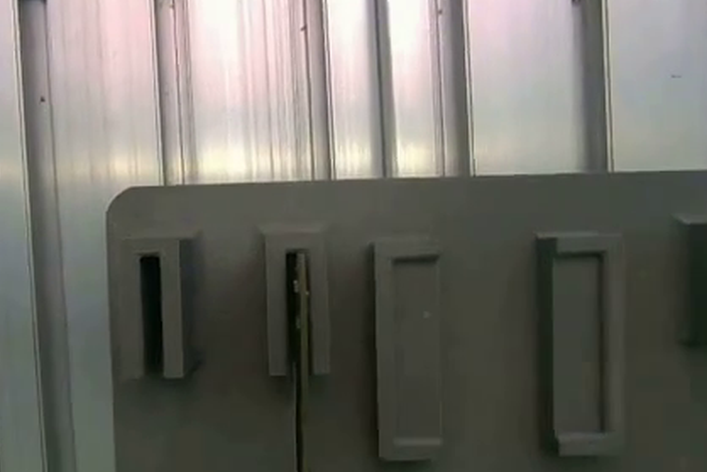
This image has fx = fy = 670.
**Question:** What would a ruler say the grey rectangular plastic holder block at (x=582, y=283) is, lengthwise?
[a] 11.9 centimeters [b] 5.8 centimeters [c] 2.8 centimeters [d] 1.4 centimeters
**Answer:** b

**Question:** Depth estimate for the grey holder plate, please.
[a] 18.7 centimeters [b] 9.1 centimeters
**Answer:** a

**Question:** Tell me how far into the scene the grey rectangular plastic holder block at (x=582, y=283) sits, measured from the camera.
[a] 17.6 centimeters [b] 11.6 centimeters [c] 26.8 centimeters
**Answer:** a

